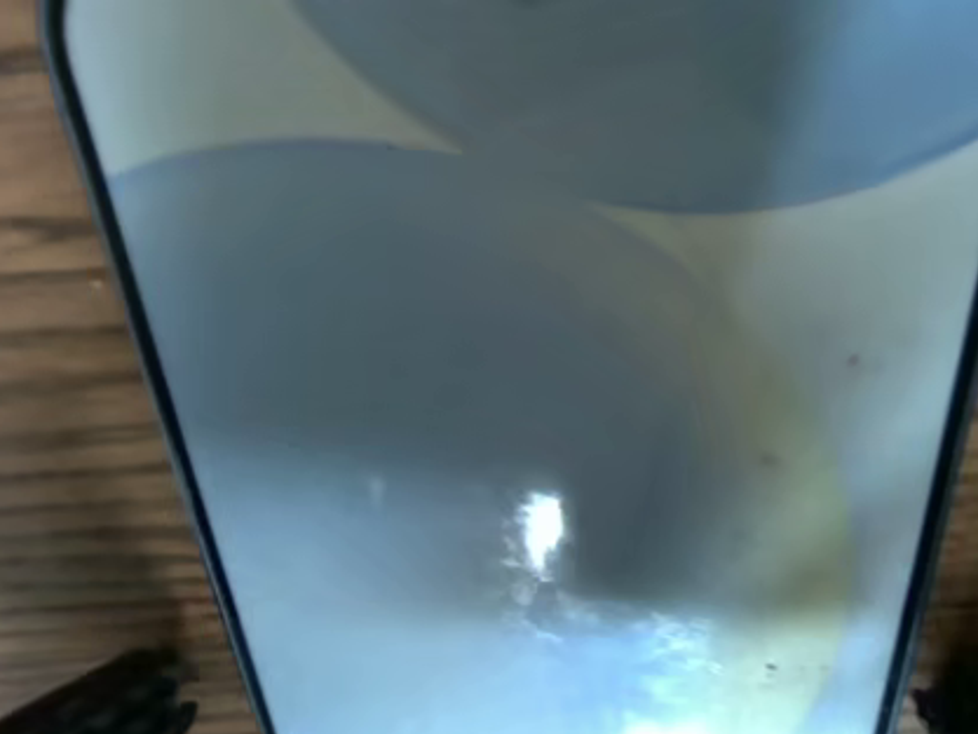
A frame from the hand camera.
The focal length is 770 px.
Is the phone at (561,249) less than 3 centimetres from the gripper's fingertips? No.
